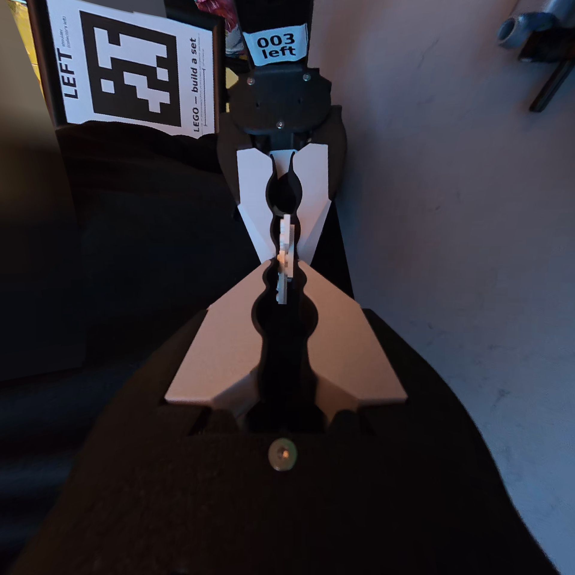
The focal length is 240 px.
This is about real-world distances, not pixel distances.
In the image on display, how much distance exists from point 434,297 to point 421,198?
0.06m

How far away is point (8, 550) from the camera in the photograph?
0.528 ft

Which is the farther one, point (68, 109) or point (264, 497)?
point (68, 109)

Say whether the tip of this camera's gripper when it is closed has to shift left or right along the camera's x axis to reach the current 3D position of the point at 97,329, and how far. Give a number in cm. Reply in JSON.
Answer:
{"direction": "left", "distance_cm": 15.6}

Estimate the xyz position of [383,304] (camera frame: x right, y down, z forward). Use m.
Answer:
(0.079, 0.014, 0.199)

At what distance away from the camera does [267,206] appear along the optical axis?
16.3 centimetres

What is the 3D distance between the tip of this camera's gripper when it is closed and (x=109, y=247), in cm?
17.2

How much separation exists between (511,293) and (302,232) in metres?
0.11

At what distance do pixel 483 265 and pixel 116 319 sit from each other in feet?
0.86

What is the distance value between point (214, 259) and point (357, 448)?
0.22 meters

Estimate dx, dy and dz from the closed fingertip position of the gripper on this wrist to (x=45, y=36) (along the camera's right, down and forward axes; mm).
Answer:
(-405, -406, 252)

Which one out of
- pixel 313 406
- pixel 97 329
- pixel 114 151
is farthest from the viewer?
pixel 114 151

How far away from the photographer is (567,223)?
9.5 cm

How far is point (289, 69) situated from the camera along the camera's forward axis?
174 millimetres

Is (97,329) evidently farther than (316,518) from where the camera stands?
Yes

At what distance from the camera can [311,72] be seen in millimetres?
173

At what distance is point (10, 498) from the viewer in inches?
6.36

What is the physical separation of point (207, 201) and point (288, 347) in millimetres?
182

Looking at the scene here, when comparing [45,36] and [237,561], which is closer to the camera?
[237,561]

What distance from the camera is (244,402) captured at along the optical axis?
70mm

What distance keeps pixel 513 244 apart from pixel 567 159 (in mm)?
35

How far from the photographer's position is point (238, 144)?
17.1 cm

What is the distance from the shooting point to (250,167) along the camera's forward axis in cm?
16.8

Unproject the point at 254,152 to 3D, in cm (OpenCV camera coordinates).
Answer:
(-2.3, -9.5, 16.9)

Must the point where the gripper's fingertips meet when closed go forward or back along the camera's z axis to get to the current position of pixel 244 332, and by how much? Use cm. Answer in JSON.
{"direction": "back", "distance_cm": 6.8}

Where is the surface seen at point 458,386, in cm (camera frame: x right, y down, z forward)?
(10.1, 5.9, 14.3)

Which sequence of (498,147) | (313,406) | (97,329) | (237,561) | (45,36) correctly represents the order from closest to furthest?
(237,561), (498,147), (97,329), (313,406), (45,36)
